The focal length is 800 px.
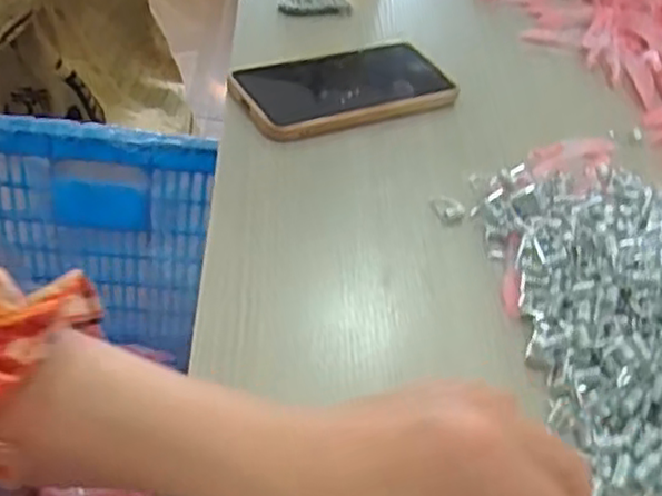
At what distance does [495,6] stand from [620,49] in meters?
0.118

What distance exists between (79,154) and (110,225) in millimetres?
115

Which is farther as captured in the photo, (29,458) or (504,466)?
(29,458)

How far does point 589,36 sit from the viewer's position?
0.673 meters

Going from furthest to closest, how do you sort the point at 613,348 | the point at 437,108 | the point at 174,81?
1. the point at 174,81
2. the point at 437,108
3. the point at 613,348

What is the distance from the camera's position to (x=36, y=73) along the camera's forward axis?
4.180ft

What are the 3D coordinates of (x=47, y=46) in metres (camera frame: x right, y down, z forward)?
(-0.440, -0.314, 1.262)

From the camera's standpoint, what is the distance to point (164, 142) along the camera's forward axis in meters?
1.037

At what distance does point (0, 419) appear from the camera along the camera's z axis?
0.285 m

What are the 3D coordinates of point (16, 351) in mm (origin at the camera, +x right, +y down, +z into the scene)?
(-115, 38, 297)

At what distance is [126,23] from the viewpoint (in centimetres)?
143.4

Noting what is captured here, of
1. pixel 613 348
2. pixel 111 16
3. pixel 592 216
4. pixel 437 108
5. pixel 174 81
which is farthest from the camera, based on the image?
pixel 174 81

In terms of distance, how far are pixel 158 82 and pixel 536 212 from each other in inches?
45.80

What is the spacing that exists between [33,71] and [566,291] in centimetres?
107.2

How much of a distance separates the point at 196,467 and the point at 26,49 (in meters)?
1.126

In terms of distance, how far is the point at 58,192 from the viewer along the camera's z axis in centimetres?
106.8

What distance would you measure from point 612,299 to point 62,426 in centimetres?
27.6

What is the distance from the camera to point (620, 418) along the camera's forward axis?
38.2 centimetres

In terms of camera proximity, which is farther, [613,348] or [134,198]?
[134,198]

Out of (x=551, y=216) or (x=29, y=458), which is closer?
(x=29, y=458)

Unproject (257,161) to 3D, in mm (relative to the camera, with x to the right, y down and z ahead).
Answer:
(-45, -53, 494)

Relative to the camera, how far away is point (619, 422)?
0.382 m

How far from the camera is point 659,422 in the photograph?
376 millimetres
